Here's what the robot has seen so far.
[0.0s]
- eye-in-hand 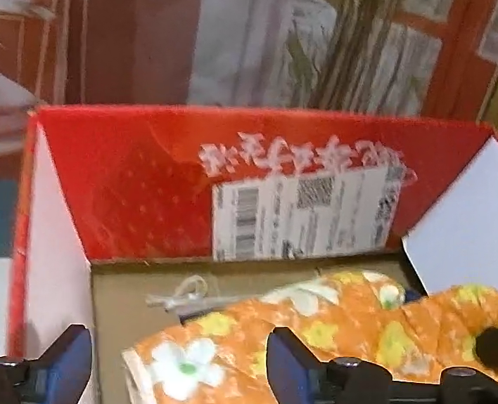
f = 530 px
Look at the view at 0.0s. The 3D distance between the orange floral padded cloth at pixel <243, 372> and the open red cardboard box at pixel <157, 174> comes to 4.9 inches.
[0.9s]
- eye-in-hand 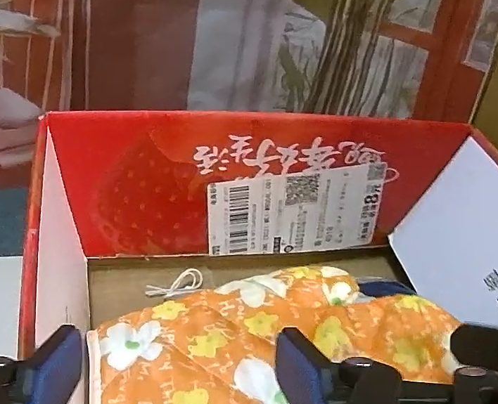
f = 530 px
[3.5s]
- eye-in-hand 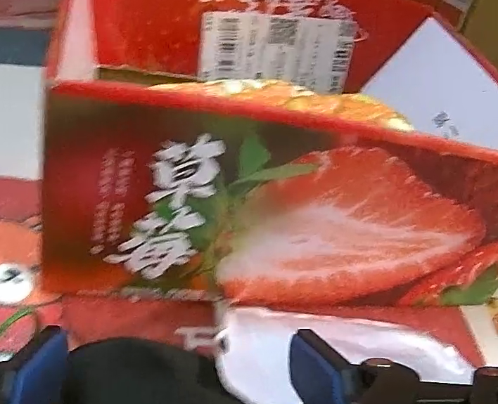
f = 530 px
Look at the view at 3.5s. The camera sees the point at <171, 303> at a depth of 11.1 inches.
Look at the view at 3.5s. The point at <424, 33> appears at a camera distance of 17.1 inches.
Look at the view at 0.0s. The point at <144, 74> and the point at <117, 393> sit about 13.4 inches from each other.
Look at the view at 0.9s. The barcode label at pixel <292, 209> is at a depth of 14.5 inches.
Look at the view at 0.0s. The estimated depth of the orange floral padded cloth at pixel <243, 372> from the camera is 9.2 inches.
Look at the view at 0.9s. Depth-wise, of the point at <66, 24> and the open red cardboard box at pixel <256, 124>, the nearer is the open red cardboard box at pixel <256, 124>.
